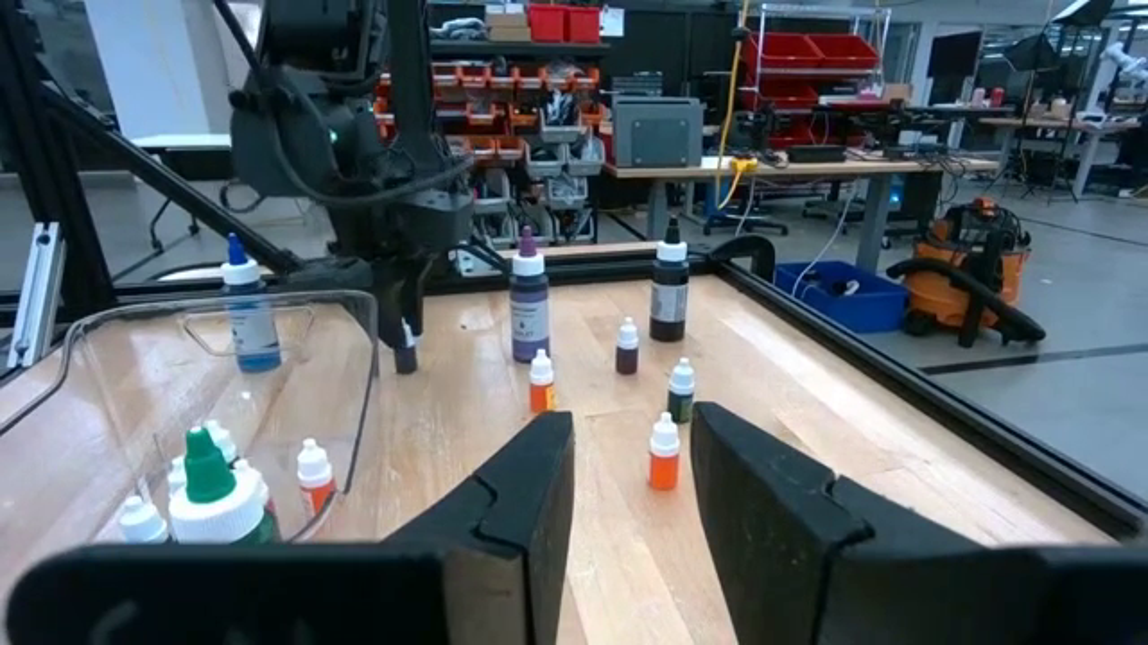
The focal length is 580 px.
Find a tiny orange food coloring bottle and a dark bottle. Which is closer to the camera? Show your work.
Tiny orange food coloring bottle: at (664, 441), depth ≈ 35.2 cm
Dark bottle: at (671, 267), depth ≈ 54.7 cm
Depths: 35.2 < 54.7
Closer: tiny orange food coloring bottle
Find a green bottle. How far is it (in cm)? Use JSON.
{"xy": [217, 513], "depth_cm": 19.1}
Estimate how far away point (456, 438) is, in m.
0.409
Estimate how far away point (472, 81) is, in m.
1.925
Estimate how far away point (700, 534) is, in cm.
31.9
